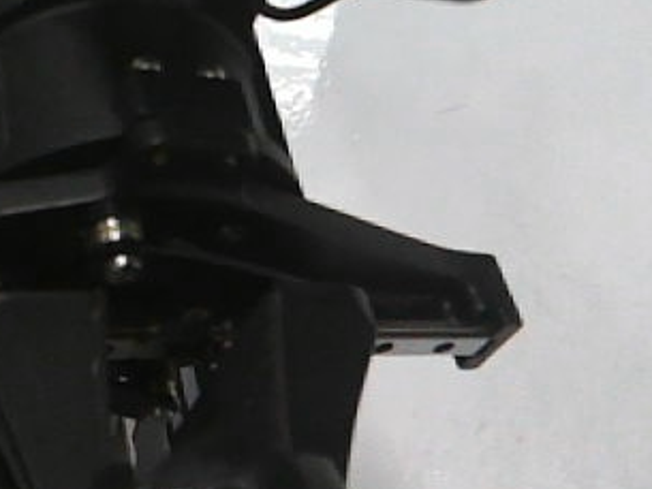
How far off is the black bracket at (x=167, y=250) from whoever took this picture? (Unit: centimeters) I'd say 17.1cm.
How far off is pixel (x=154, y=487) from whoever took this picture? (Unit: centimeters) I'd say 8.9cm.
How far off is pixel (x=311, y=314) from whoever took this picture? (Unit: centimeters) I'd say 17.7cm.
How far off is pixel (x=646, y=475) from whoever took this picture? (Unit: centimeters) I'd say 33.8cm.
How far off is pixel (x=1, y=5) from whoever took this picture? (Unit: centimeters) I'd say 18.5cm.
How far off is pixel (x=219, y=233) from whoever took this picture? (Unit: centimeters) I'd say 17.7cm.
